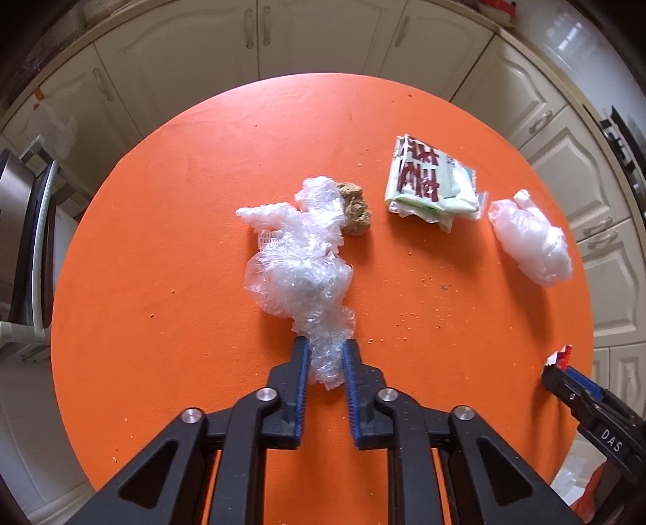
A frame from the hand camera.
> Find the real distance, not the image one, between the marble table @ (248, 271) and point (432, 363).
not visible
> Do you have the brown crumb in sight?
yes
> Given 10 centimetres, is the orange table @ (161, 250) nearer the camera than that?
no
